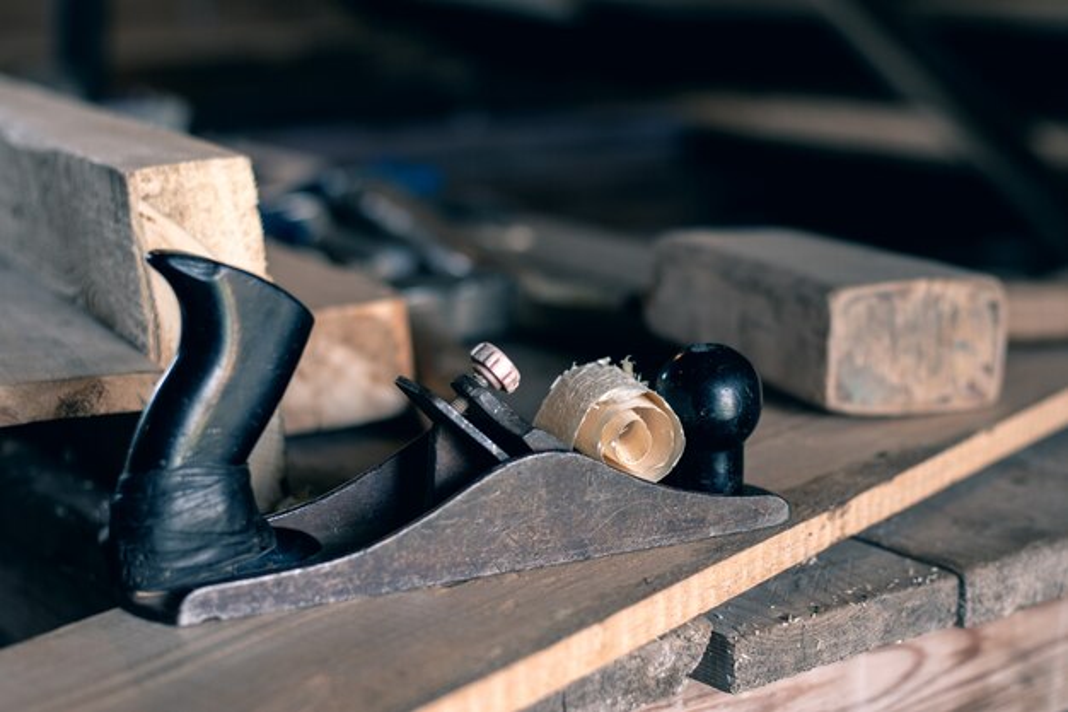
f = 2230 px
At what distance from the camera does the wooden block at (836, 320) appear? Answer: Approx. 0.915 m.
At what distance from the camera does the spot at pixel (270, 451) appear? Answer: Approx. 0.859 m.
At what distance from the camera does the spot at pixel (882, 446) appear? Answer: Approx. 0.893 m.
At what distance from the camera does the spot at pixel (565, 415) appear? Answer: Approx. 0.795 m.
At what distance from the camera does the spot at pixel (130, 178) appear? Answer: Approx. 0.812 m.
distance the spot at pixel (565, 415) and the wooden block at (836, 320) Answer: Approx. 0.169 m.
